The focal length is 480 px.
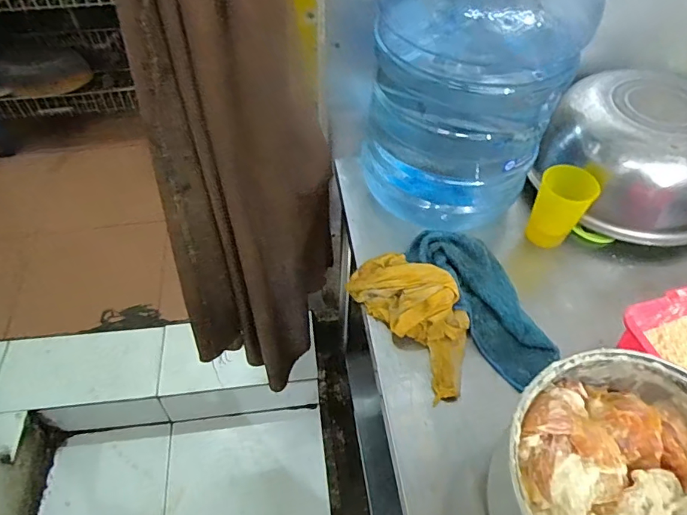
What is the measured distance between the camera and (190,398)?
1.224 m

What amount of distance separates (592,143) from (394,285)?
372 millimetres

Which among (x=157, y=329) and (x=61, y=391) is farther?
(x=157, y=329)

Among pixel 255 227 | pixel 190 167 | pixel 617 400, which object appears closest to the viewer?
pixel 617 400

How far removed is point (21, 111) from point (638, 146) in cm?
168.9

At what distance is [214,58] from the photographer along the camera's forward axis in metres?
0.501

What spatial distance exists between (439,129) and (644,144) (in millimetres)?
297

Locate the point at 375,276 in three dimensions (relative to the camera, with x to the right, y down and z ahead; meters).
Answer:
(0.045, 0.028, 0.680)

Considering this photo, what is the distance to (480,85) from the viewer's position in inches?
24.95

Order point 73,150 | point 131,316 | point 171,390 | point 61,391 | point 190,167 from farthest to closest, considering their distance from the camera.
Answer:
point 73,150
point 131,316
point 171,390
point 61,391
point 190,167

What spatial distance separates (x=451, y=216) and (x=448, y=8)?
0.297m

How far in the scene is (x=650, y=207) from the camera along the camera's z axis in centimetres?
73.0

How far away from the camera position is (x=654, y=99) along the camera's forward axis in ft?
2.379

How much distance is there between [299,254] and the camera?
90.6 centimetres

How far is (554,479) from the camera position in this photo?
0.406 metres

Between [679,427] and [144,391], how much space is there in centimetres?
104.6

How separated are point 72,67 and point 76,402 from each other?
120.3 centimetres

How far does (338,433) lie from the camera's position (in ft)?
4.502

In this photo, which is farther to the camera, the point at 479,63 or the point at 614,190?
the point at 614,190

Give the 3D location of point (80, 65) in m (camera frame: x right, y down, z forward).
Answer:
(-0.937, -0.684, 1.692)

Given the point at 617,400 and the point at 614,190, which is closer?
the point at 617,400

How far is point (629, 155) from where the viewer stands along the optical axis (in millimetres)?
690

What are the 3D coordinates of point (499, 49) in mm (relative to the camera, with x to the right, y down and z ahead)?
(198, -264, 606)
